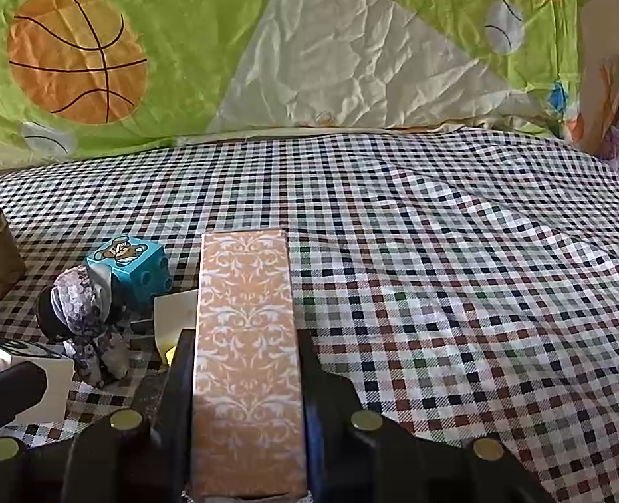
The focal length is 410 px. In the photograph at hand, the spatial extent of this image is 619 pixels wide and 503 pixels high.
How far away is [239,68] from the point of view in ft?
1.248

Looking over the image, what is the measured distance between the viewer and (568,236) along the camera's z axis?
0.921 feet

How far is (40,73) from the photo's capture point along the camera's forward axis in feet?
1.077

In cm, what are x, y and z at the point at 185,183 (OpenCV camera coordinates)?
(-11.4, -6.3, 36.4)

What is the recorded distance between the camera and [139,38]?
33.8 centimetres

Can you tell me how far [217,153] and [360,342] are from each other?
0.957 ft

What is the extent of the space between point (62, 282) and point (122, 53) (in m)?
0.280

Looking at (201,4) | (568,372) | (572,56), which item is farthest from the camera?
(572,56)

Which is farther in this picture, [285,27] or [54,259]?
[285,27]

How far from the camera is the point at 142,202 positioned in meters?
0.337

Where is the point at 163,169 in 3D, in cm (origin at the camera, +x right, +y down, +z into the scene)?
(-14.6, -8.3, 39.0)

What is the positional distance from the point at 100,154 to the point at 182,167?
0.113 meters

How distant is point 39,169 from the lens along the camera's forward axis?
0.413m

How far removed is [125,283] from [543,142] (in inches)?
18.15

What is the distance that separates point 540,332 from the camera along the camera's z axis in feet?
0.685

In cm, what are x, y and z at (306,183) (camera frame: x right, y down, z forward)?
(-0.2, -5.9, 35.9)

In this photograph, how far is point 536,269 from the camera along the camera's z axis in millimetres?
260

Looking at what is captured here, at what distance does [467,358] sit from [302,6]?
34.6 centimetres

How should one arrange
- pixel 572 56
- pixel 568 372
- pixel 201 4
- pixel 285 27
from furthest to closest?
pixel 572 56 > pixel 285 27 > pixel 201 4 > pixel 568 372

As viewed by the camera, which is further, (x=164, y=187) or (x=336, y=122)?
(x=336, y=122)

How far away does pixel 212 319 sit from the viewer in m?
0.100

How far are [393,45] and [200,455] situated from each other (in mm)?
426

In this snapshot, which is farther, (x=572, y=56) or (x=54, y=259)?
(x=572, y=56)
